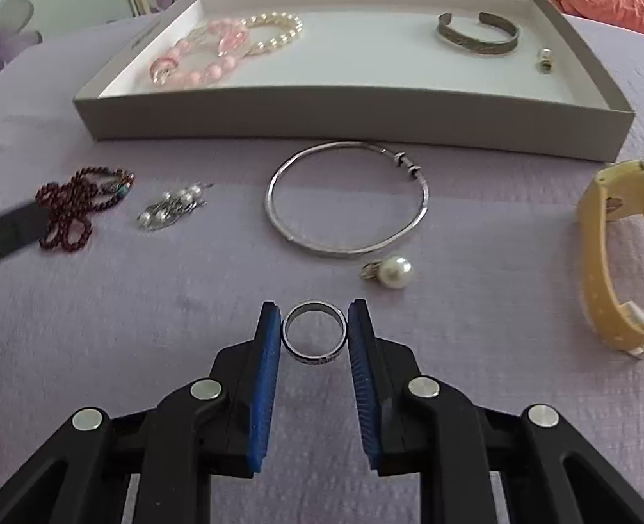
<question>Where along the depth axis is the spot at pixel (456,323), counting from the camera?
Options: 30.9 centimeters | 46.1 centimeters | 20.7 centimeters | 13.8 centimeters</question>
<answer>13.8 centimeters</answer>
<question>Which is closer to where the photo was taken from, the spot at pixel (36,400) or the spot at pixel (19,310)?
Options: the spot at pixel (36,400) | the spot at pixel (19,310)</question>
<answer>the spot at pixel (36,400)</answer>
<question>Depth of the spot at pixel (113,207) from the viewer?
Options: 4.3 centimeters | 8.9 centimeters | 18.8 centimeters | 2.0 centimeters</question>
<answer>18.8 centimeters</answer>
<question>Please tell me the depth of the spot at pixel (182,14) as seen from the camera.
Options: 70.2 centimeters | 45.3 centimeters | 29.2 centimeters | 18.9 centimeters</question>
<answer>29.2 centimeters</answer>
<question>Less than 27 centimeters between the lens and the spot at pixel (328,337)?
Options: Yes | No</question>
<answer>Yes</answer>
